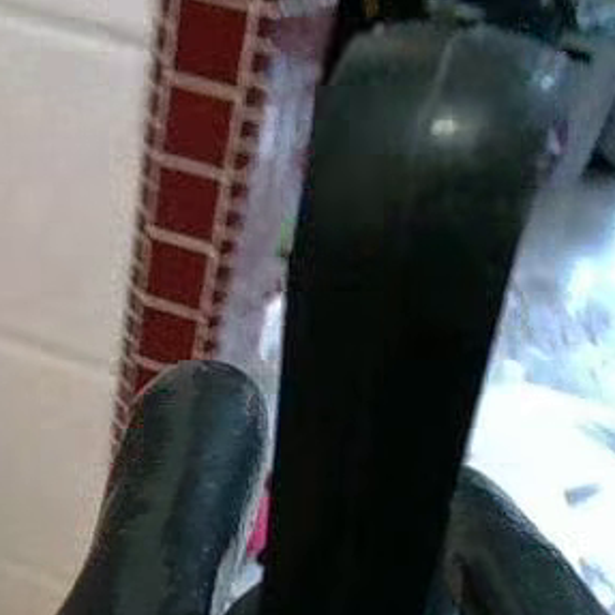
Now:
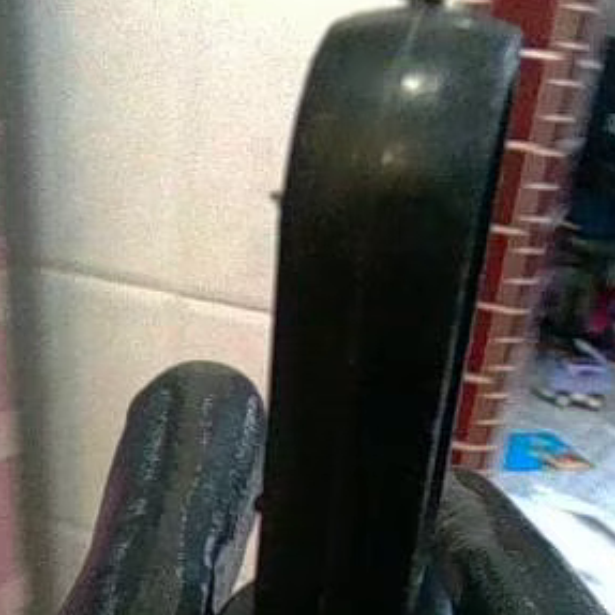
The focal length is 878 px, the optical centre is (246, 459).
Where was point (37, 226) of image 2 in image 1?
out of view
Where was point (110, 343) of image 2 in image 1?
out of view
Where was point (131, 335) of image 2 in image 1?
out of view
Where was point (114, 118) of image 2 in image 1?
out of view
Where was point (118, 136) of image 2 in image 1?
out of view
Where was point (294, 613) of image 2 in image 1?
on the gripper
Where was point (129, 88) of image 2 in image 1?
out of view
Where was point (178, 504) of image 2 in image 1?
on the gripper
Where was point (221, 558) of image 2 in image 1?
on the gripper
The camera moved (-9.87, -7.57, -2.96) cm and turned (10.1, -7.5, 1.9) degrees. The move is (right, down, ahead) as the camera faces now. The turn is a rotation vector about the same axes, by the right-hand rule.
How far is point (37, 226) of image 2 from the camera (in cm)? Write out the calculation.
Same point in image 1: out of view, so can't triangulate
Depth ≈ 72.5 cm
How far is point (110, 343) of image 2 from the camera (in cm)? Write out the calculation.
Same point in image 1: out of view, so can't triangulate
Depth ≈ 73.9 cm
